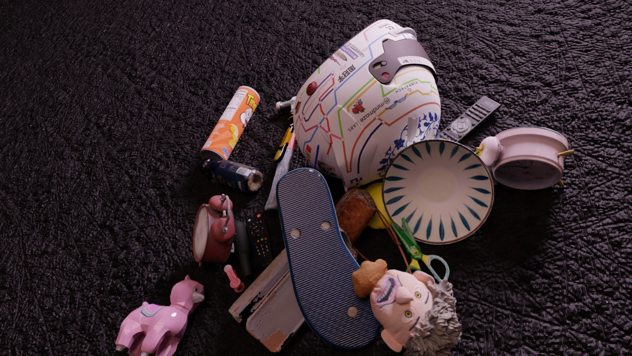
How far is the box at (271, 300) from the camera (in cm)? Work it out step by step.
Edges: (286, 251), (229, 312)
Actual size across the view ≈ 14.3 cm
Size in the image = √((286 − 229)² + (312 − 251)²) = 83 px
Focal length ≈ 450 px
Distance from the camera = focal length × actual size / size in the image = 450 × 14.3 / 83 = 77.5 cm
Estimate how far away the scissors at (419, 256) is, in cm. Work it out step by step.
Edges: (391, 223), (445, 280)
Actual size across the view ≈ 12.7 cm
Size in the image = √((445 − 391)² + (280 − 223)²) = 79 px
Distance from the camera = focal length × actual size / size in the image = 450 × 12.7 / 79 = 72.3 cm
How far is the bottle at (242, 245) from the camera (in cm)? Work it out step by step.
Edges: (240, 221), (245, 277)
Actual size across the view ≈ 10.8 cm
Size in the image = √((245 − 240)² + (277 − 221)²) = 56 px
Distance from the camera = focal length × actual size / size in the image = 450 × 10.8 / 56 = 86.8 cm
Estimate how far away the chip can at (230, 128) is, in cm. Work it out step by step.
Edges: (251, 87), (211, 159)
Actual size across the view ≈ 19.7 cm
Size in the image = √((251 − 211)² + (159 − 87)²) = 82 px
Distance from the camera = focal length × actual size / size in the image = 450 × 19.7 / 82 = 108.1 cm
